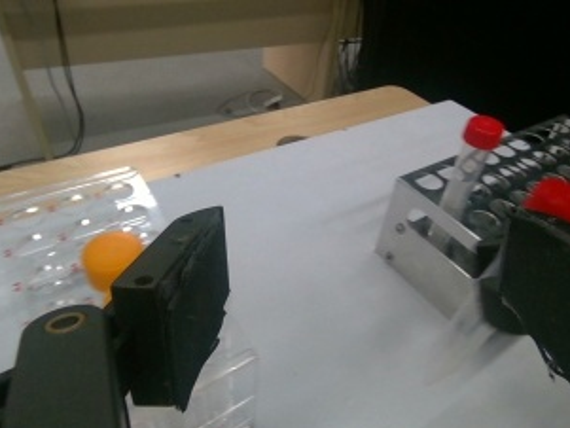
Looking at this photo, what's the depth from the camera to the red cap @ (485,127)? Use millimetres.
229 mm
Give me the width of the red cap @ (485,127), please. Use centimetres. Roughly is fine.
2 cm
